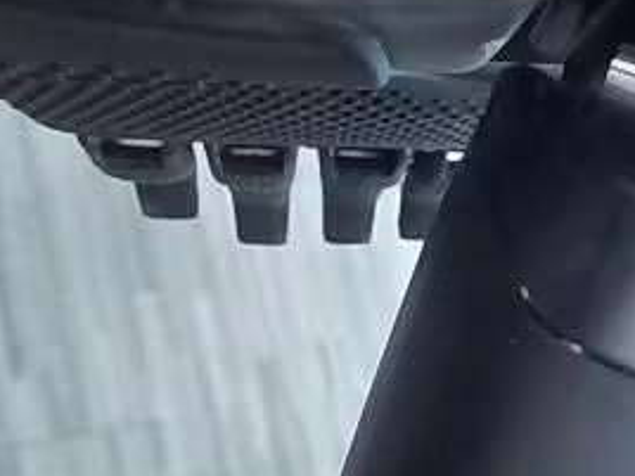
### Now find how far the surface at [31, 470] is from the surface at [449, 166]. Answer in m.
0.827

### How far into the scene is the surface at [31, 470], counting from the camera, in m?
0.827

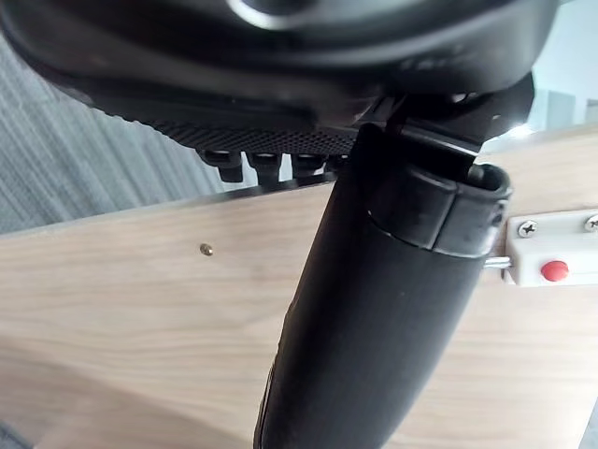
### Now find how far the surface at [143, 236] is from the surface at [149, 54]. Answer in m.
0.238

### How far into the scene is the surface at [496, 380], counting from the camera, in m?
0.229

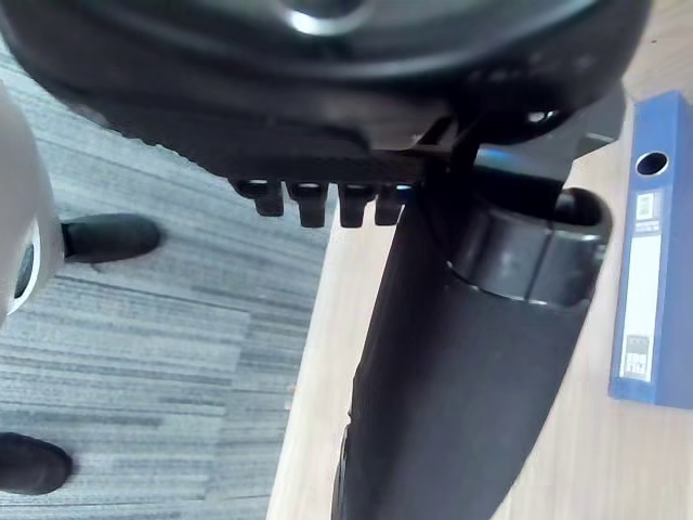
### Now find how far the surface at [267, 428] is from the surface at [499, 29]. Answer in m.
0.673

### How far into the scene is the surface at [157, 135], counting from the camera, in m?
0.057

